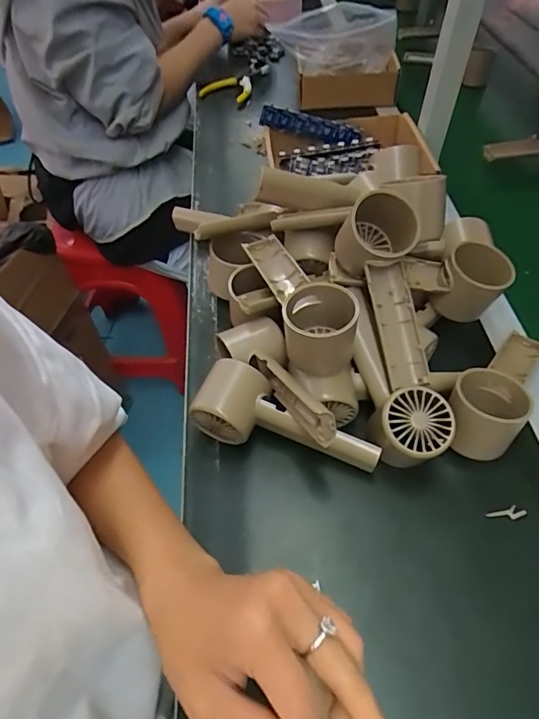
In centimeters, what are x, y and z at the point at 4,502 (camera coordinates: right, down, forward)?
(-11.4, 6.2, 19.7)

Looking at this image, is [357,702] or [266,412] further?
[266,412]

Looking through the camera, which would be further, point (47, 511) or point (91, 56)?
point (91, 56)

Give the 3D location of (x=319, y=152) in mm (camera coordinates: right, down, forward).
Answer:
(71, -291, 643)

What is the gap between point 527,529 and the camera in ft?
1.131

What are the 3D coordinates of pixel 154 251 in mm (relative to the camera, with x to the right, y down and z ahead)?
(-244, -228, 966)

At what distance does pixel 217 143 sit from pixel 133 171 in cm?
20.4

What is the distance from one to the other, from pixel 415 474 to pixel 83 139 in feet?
2.597

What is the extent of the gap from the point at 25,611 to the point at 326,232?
388 mm

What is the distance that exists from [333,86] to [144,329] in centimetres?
89.4

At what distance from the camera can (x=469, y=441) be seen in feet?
1.228

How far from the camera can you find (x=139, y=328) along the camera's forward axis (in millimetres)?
1450

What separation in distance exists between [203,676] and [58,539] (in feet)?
0.302

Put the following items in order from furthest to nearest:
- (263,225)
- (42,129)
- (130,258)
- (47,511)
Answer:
1. (130,258)
2. (42,129)
3. (263,225)
4. (47,511)

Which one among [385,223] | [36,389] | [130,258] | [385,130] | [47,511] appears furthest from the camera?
[130,258]

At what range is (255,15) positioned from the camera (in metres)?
0.856

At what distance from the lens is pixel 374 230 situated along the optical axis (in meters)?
0.415

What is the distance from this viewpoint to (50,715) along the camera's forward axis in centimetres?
21.3

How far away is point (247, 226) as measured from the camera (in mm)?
487

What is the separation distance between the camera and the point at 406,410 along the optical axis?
34.7 centimetres

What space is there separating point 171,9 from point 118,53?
0.882m

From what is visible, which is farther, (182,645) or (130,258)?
(130,258)

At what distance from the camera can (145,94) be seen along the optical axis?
2.452 ft
